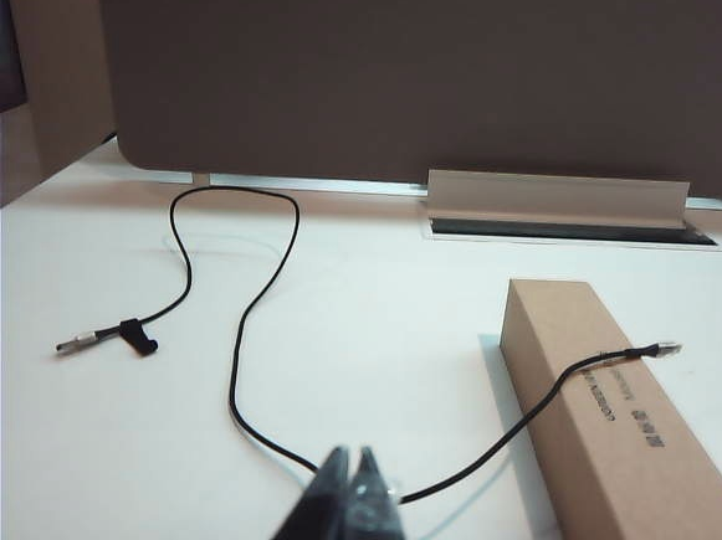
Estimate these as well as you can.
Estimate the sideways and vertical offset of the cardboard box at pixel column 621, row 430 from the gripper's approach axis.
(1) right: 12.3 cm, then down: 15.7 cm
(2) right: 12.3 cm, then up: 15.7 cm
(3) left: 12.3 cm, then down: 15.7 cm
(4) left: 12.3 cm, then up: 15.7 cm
(1)

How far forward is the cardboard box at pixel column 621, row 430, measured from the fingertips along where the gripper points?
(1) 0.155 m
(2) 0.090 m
(1)

